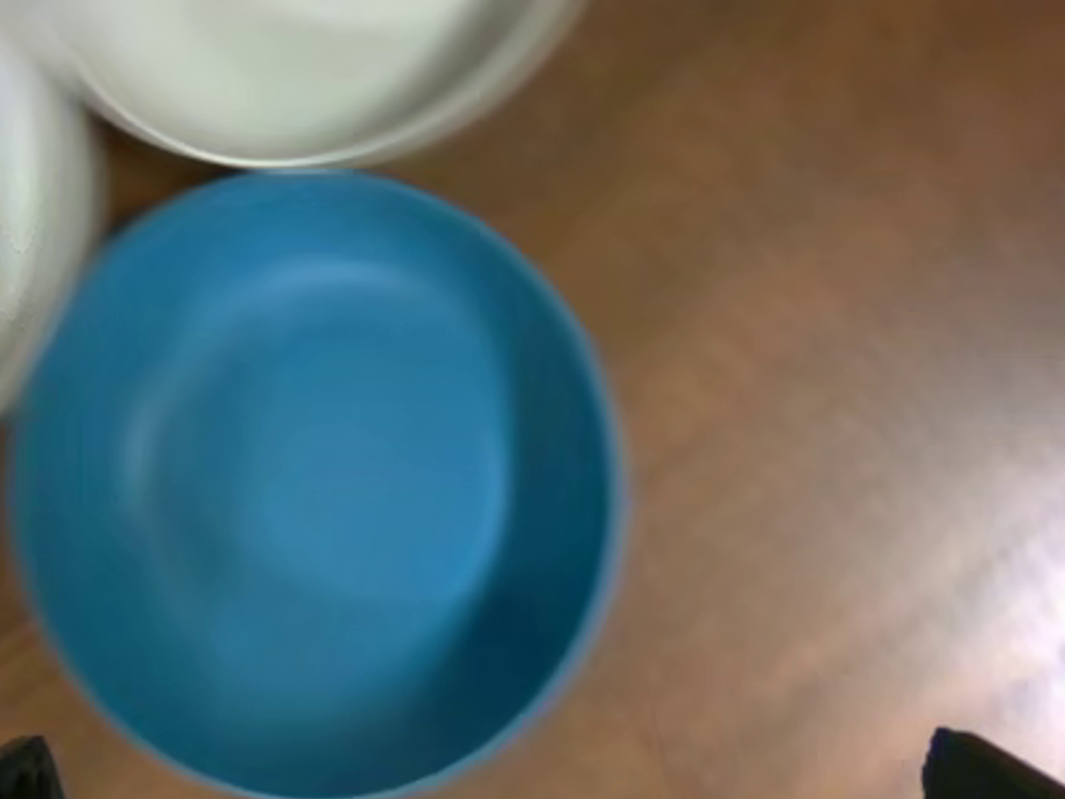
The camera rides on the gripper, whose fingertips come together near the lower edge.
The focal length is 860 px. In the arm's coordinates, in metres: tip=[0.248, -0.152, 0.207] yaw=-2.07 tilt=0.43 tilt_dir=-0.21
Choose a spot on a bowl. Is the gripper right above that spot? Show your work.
Bowl: at (317, 491)
Going straight down, the gripper lands at: (551, 564)
Error right in the picture ≈ -0.087 m
Error up in the picture ≈ 0.024 m
Picture right, in the arm's axes = (cos(yaw), sin(yaw)) = (cos(-2.07), sin(-2.07)) = (-0.479, -0.878)
Picture up, in the arm's axes = (-sin(yaw), cos(yaw)) = (0.878, -0.479)
Move = error right × picture right + error up × picture up = -0.087 × (-0.479, -0.878) + 0.024 × (0.878, -0.479) = (0.063, 0.065) m
Goal = tip + move = (0.248, -0.152) + (0.063, 0.065) = (0.311, -0.087) m
Distance to move = √(0.063² + 0.065²) = 0.091 m
Lined up (within 0.02 m)? 0.091 ≥ 0.02, so no
